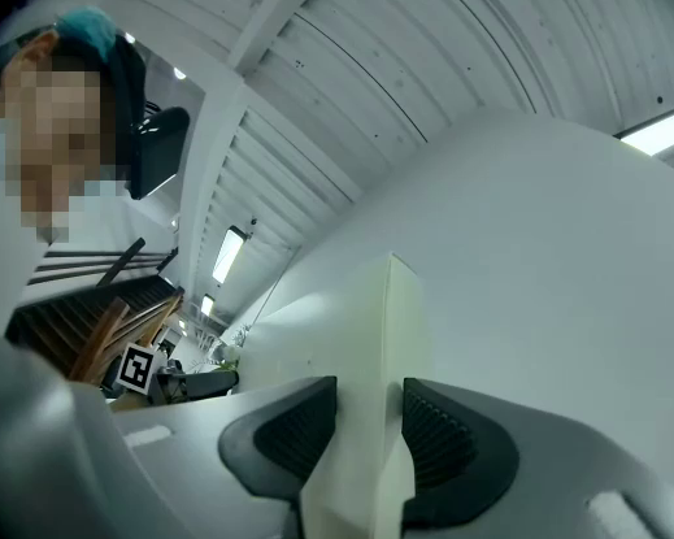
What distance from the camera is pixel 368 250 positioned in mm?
651

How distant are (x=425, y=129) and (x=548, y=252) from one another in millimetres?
1264

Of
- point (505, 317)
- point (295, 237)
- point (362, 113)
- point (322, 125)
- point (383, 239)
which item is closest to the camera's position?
point (505, 317)

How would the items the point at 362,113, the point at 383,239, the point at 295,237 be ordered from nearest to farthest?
the point at 383,239 < the point at 362,113 < the point at 295,237

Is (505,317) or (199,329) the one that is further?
(199,329)

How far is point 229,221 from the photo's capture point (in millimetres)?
2223

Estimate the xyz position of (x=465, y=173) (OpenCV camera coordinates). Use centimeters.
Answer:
(36.7, -29.3, 47.3)

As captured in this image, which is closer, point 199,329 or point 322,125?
point 322,125

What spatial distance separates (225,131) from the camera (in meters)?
1.32

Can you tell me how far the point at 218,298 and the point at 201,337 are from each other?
2347 millimetres

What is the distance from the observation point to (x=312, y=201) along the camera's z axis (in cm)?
172.1

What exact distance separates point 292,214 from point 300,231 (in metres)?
0.20

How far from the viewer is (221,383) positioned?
245 mm

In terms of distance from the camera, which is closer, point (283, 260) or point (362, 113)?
point (362, 113)

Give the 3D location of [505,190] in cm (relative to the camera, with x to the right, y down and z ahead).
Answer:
(33.8, -17.2, 30.0)

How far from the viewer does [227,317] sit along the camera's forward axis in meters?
4.44

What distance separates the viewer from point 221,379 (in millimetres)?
248

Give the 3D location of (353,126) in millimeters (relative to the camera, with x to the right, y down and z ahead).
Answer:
(86, -976, 1184)

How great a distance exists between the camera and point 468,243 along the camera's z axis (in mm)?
306

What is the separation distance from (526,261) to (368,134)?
4.436 feet

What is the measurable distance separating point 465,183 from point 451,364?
47.2 cm

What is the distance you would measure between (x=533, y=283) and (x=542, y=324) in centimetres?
5.8

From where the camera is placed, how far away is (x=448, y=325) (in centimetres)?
23.9
